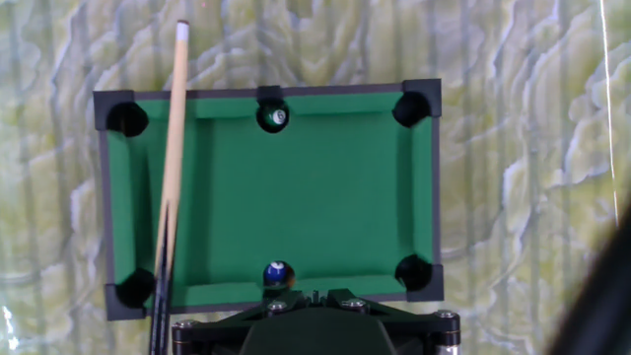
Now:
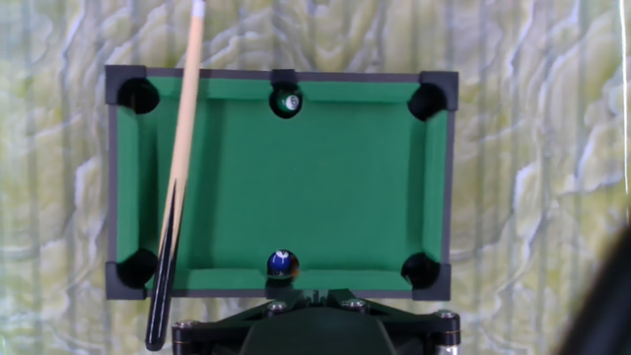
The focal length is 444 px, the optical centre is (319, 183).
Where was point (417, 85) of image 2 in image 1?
[400, 94]
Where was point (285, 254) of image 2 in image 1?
[280, 265]
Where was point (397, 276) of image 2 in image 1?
[391, 279]
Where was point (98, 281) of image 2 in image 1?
[99, 302]
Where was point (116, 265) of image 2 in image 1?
[115, 287]
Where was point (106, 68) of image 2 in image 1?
[95, 94]
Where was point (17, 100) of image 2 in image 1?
[9, 128]
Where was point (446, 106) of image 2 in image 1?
[430, 113]
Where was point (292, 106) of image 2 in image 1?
[279, 121]
